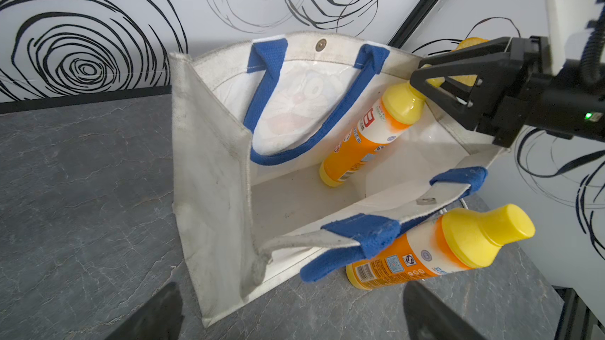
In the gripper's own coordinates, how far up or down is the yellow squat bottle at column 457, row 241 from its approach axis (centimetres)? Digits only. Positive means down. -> 7.9
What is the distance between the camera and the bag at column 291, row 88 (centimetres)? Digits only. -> 27.0
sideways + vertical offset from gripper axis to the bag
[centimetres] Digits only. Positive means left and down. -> 0.1, -3.1
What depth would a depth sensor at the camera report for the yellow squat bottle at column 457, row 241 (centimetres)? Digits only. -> 22.3
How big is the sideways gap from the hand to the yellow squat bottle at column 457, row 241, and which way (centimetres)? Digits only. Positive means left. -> -15.7
